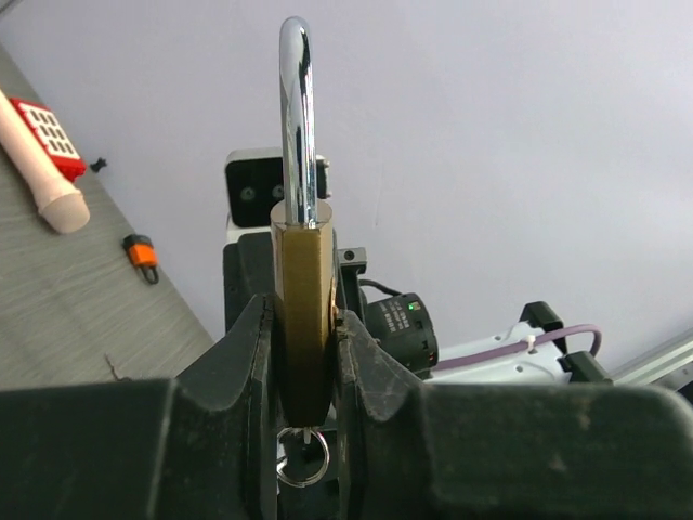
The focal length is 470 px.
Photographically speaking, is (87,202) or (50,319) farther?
(87,202)

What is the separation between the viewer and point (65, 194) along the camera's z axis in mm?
508

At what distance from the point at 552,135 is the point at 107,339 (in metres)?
0.660

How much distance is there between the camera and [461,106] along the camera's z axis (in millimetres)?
697

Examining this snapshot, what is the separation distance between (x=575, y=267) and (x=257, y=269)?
25.34 inches

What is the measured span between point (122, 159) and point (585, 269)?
0.739 meters

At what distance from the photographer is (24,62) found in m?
0.688

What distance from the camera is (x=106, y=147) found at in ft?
2.332

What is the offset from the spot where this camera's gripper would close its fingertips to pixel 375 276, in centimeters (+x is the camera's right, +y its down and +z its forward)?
(5.5, 0.8, 59.8)

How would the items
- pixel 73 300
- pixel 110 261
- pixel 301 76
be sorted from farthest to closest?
pixel 110 261 > pixel 73 300 > pixel 301 76

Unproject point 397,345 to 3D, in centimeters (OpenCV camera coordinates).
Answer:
(3.3, 5.6, 31.0)

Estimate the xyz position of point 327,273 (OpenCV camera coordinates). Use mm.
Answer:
(-5, 3, 114)

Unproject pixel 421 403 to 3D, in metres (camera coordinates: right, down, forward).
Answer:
(0.006, 0.011, 0.035)

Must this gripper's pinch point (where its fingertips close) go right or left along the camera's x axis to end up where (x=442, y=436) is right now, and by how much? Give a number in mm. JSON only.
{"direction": "right", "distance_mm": 17}

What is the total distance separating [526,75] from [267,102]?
38.0cm

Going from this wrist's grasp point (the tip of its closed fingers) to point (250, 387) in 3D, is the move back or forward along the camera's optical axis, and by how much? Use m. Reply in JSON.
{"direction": "back", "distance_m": 0.068}

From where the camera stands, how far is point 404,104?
69.7 centimetres

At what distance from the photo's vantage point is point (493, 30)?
676mm

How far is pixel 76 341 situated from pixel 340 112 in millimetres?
469

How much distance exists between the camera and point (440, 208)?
725 millimetres

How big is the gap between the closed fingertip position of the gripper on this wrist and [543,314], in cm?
33.8

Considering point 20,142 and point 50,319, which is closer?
point 50,319

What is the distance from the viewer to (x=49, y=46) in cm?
68.4

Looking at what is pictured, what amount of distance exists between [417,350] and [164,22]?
63.5 cm

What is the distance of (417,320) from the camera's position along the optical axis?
0.318m

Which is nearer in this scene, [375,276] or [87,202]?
[87,202]

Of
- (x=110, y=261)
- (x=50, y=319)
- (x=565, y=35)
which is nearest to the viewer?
(x=50, y=319)
